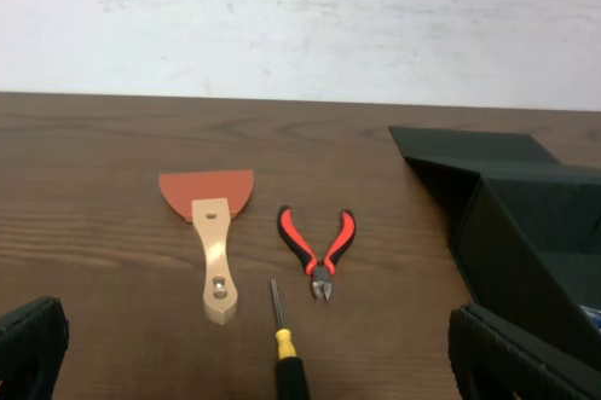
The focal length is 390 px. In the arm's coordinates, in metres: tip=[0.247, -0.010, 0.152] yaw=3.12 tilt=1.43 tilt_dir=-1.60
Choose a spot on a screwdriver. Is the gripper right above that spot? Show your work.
Screwdriver: pixel (290, 376)
Going straight down, the gripper lands: below the picture
Error right in the picture ≈ 0.026 m
Error up in the picture ≈ 0.072 m
Picture right, in the arm's axes = (cos(yaw), sin(yaw)) = (cos(3.12), sin(3.12)) = (-1.000, 0.022)
Picture up, in the arm's axes = (-sin(yaw), cos(yaw)) = (-0.022, -1.000)
Move = error right × picture right + error up × picture up = 0.026 × (-1.000, 0.022) + 0.072 × (-0.022, -1.000) = (-0.028, -0.071) m
Target = tip + move = (0.247, -0.010) + (-0.028, -0.071) = (0.219, -0.081) m
Distance to move = √((-0.028)² + (-0.071)²) = 0.076 m
Lined up (within 0.02 m)? 0.076 ≥ 0.02, so no
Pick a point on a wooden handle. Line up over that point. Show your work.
Wooden handle: pixel (211, 208)
Going straight down, the gripper lands: below the picture
Error right in the picture ≈ -0.039 m
Error up in the picture ≈ 0.229 m
Picture right, in the arm's axes = (cos(yaw), sin(yaw)) = (cos(3.12), sin(3.12)) = (-1.000, 0.022)
Picture up, in the arm's axes = (-sin(yaw), cos(yaw)) = (-0.022, -1.000)
Move = error right × picture right + error up × picture up = -0.039 × (-1.000, 0.022) + 0.229 × (-0.022, -1.000) = (0.034, -0.230) m
Target = tip + move = (0.247, -0.010) + (0.034, -0.230) = (0.281, -0.240) m
Distance to move = √(0.034² + (-0.230)²) = 0.232 m
Lined up before the move (within 0.02 m)? 0.232 ≥ 0.02, so no
